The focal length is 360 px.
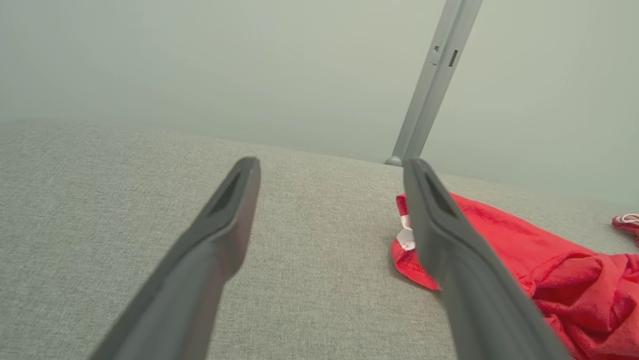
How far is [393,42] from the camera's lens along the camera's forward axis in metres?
0.695

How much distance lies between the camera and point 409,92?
754mm

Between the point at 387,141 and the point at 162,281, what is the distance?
77.6 cm

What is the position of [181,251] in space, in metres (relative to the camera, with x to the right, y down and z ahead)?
(-0.028, 0.014, 0.074)

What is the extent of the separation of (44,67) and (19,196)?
0.509 metres

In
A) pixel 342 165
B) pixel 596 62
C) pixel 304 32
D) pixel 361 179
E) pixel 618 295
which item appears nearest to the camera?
pixel 618 295

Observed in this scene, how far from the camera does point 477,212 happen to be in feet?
1.068

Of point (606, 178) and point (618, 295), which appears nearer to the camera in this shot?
point (618, 295)

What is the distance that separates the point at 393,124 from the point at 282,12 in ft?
1.092

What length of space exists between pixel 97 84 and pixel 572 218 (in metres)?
0.840

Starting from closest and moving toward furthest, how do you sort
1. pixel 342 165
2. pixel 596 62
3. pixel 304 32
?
1. pixel 342 165
2. pixel 304 32
3. pixel 596 62

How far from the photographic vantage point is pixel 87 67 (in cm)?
66.9

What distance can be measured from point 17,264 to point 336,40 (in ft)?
1.960

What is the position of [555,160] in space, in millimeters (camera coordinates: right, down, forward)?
(584, -49, 884)

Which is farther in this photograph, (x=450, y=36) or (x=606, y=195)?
(x=606, y=195)

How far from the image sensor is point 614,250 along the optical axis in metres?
0.435

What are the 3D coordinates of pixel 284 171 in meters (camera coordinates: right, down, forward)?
(-0.041, -0.011, 0.423)

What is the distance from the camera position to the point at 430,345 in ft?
0.871

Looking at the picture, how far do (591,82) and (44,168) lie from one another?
39.23 inches

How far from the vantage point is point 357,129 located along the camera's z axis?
0.790 meters

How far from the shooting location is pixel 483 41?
2.338 ft

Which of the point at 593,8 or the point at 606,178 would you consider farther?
the point at 606,178

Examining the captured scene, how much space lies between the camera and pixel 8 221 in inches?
10.88
